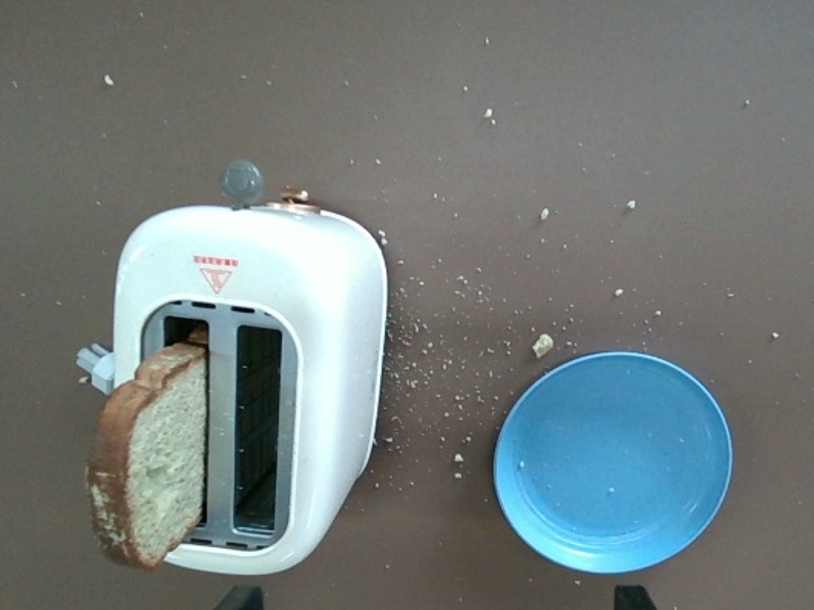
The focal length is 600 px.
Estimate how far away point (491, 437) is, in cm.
51.0
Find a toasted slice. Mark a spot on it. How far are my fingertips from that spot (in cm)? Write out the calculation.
Where the fingertips would meet: at (441, 598), depth ~ 16.4 cm
Toasted slice: at (149, 455), depth ~ 28.8 cm
Forward = object depth - fingertip depth = 28.8 - 16.4 = 12.4 cm
Right of the fingertips ~ -15.0 cm
Down from the fingertips ~ -2.2 cm
Straight-line distance = sqrt(forward**2 + right**2 + down**2) = sqrt(12.4**2 + (-15.0)**2 + (-2.2)**2) = 19.6 cm
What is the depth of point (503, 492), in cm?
49.8
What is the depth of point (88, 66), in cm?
43.8
